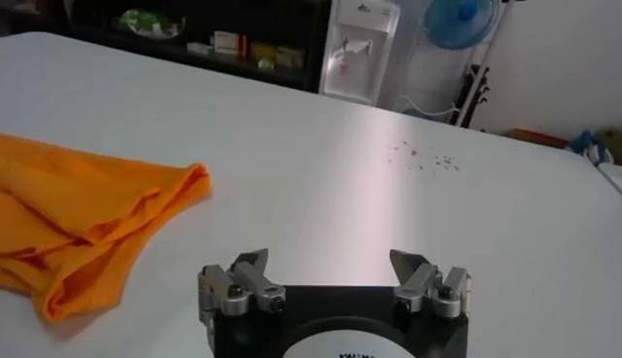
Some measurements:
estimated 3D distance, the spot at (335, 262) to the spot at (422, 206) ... 6.2 inches
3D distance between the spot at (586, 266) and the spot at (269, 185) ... 15.2 inches
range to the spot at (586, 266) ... 14.6 inches
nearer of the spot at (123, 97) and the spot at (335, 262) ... the spot at (335, 262)
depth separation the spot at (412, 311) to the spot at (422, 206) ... 10.4 inches
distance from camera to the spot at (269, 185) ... 15.9 inches
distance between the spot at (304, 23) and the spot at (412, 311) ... 72.6 inches
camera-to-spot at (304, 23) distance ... 68.7 inches
